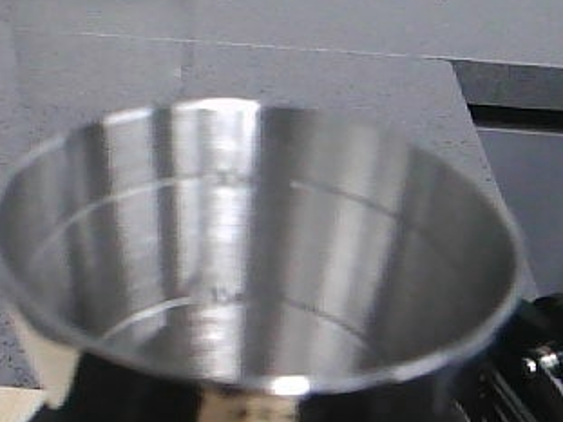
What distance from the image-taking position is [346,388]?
0.223ft

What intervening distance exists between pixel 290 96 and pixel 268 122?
1.731 ft

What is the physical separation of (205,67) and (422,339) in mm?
580

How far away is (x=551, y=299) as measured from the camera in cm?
27.1

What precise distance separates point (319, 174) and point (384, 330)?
2.1 cm

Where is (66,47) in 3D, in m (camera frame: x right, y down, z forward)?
(-0.167, -0.126, 0.677)

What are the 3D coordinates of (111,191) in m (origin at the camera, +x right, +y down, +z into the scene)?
(-0.021, -0.002, 0.107)

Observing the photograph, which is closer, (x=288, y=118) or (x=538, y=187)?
(x=288, y=118)

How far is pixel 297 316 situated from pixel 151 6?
702 millimetres

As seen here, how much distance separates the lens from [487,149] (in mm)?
780

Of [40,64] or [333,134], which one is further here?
[40,64]

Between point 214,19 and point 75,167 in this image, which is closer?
point 75,167

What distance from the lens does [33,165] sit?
9.3cm

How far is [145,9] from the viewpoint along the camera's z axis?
0.78m

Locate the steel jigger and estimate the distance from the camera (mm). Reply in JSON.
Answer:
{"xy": [257, 243], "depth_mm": 120}

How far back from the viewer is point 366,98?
64.2 cm

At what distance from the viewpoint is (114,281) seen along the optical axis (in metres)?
0.11

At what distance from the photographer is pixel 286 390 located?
67 mm
